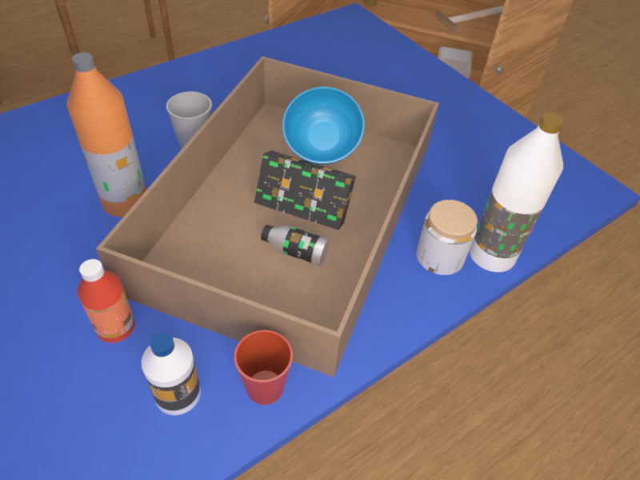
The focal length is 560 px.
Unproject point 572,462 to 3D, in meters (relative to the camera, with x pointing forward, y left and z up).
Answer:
(1.515, -0.680, -0.599)

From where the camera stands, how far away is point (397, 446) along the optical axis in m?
1.517

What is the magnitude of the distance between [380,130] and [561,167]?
18.68 inches

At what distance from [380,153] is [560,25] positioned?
1.053m

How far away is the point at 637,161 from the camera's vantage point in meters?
2.353

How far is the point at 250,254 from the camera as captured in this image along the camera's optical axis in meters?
1.021

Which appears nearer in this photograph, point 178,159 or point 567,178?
point 178,159

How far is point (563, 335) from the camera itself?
1775 mm

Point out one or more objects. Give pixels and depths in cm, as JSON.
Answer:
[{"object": "jar", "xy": [446, 237], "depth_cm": 94.0}, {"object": "bottle", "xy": [297, 243], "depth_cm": 98.5}]

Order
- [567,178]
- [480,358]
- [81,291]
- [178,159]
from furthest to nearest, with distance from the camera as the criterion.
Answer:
[480,358]
[567,178]
[178,159]
[81,291]

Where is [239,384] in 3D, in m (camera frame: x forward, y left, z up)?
(0.859, 0.123, -0.221)

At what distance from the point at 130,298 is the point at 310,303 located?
30.1cm

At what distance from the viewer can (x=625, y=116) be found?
2.556 m

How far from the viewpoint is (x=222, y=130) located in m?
1.146

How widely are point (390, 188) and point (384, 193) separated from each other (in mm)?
19

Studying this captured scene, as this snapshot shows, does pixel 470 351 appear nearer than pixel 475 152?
No

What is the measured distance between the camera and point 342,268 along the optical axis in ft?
3.317

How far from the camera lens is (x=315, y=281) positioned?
990 millimetres
